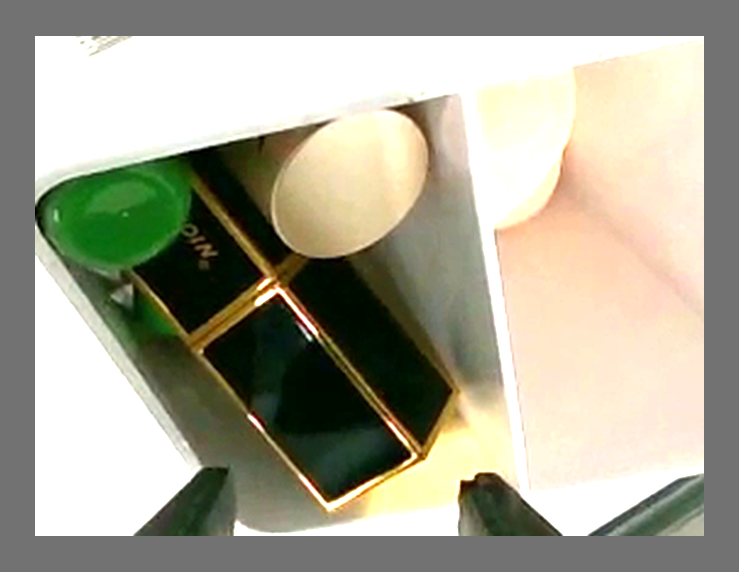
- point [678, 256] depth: 0.18m
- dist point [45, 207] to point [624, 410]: 0.11m
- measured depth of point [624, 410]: 0.18m
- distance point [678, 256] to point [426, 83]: 0.10m
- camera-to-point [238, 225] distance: 0.15m
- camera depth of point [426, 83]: 0.10m
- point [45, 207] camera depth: 0.11m
